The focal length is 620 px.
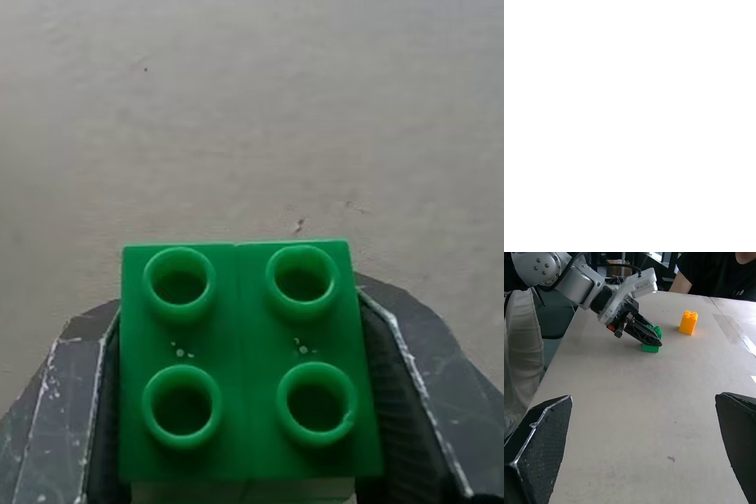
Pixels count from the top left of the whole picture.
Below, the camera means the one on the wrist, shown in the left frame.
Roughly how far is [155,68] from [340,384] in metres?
0.10

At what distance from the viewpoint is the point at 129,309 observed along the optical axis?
7.9cm

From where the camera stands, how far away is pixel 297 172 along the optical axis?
0.14 meters

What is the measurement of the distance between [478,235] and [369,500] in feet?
0.23

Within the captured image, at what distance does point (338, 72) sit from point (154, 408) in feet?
0.36

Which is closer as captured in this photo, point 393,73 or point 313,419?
point 313,419

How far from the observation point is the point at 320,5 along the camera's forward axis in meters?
0.17

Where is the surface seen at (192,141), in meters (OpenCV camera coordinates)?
(-0.013, -0.025, 0.138)

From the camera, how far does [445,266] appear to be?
0.13 meters

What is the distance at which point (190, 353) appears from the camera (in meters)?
0.08

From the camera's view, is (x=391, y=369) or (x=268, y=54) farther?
(x=268, y=54)

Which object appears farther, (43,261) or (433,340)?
(43,261)

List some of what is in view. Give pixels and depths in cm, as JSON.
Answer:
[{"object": "cube", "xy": [237, 371], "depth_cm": 7.6}]

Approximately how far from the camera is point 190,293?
8.2 cm

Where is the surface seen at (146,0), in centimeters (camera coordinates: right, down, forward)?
(-2.8, -6.7, 16.3)

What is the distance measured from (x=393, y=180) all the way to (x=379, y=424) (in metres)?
0.07

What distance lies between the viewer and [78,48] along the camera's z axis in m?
0.15

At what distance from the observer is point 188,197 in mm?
130
